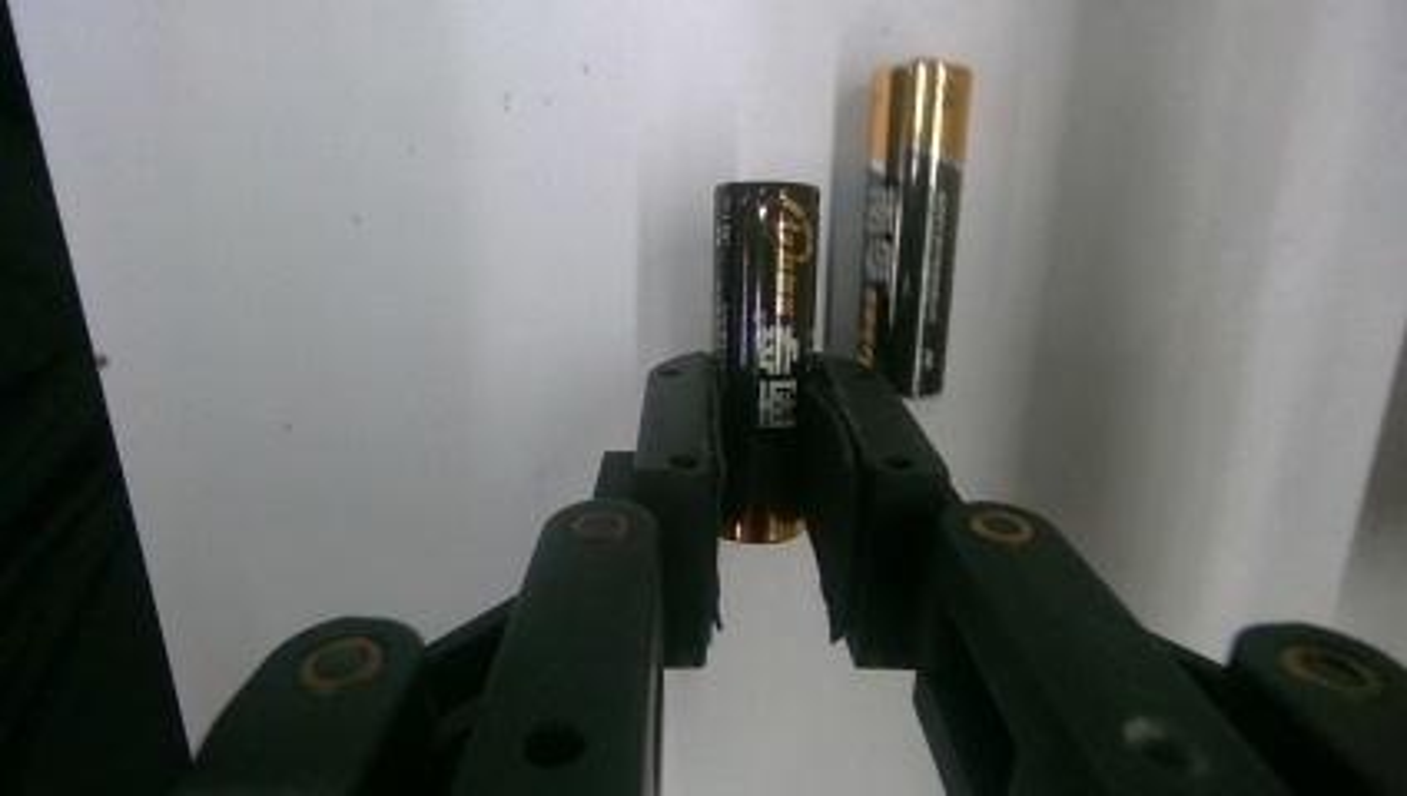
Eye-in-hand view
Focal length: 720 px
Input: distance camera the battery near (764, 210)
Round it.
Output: Approx. 8 centimetres
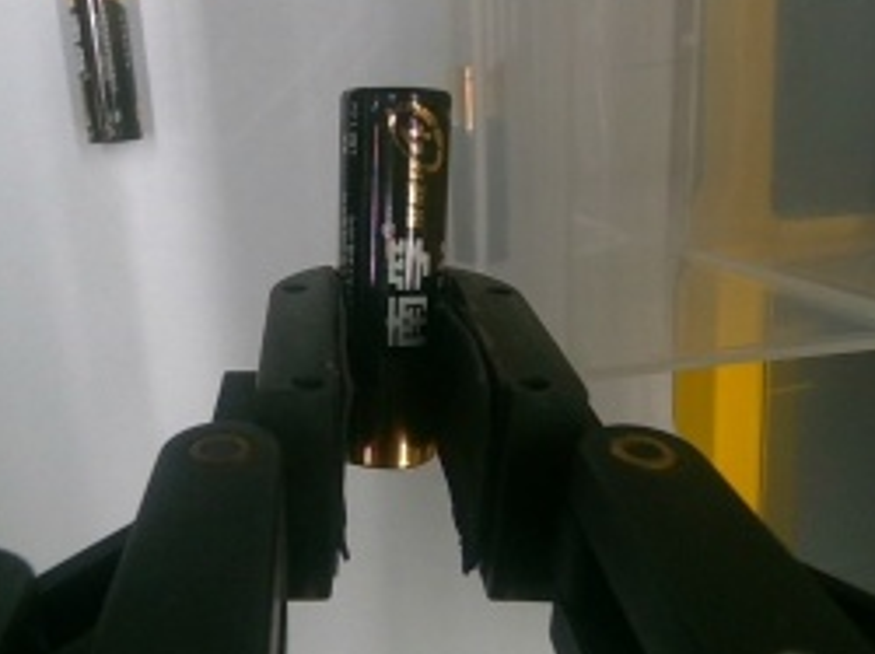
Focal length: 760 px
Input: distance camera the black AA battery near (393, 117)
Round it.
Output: Approx. 9 centimetres
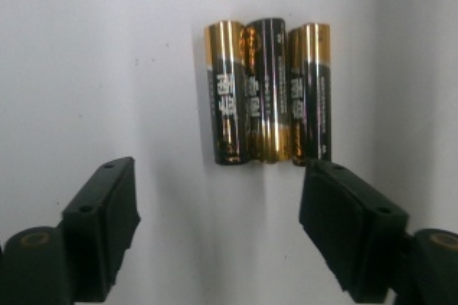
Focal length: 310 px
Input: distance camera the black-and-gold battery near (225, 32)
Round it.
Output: Approx. 11 centimetres
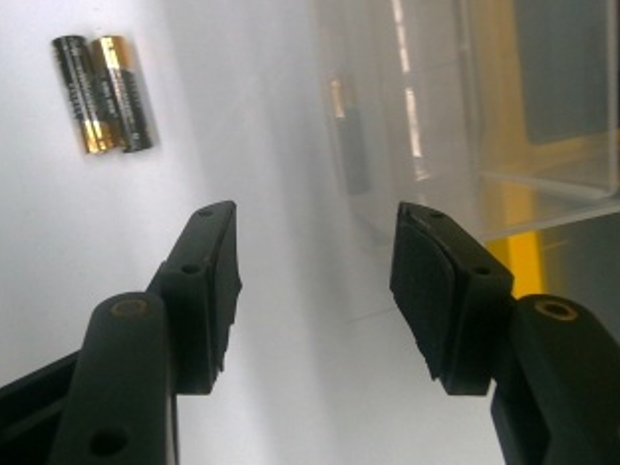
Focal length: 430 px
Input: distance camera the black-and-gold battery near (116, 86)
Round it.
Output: Approx. 18 centimetres
